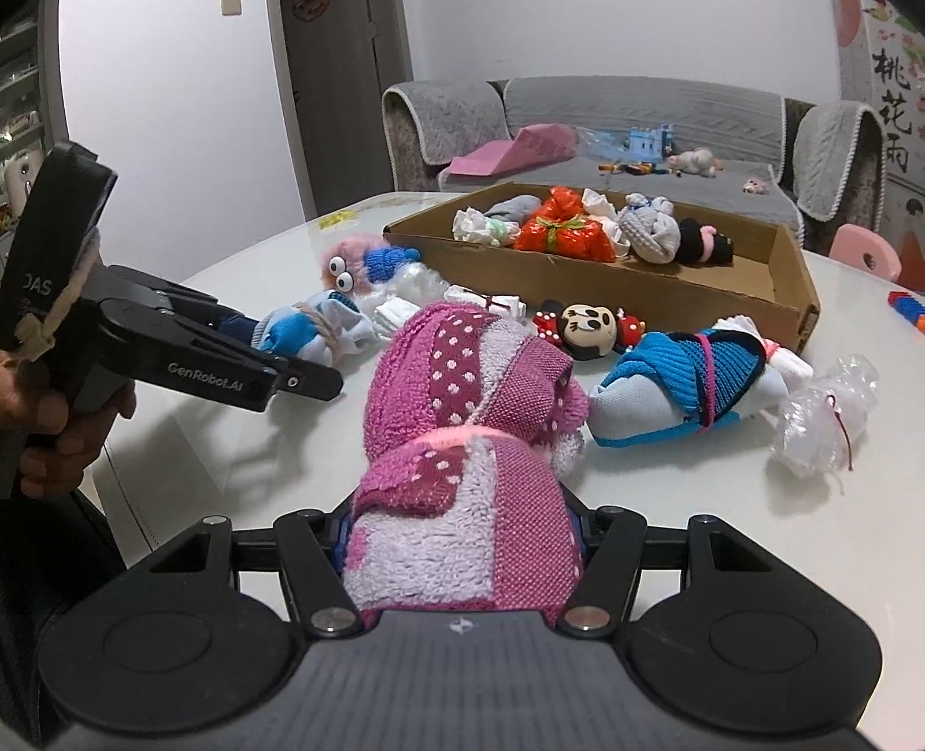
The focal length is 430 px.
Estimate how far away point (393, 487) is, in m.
0.094
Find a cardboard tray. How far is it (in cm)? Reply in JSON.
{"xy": [766, 285], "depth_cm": 30.1}
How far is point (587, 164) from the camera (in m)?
1.193
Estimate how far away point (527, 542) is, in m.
0.083
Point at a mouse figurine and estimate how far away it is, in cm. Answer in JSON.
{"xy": [589, 332], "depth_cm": 22.4}
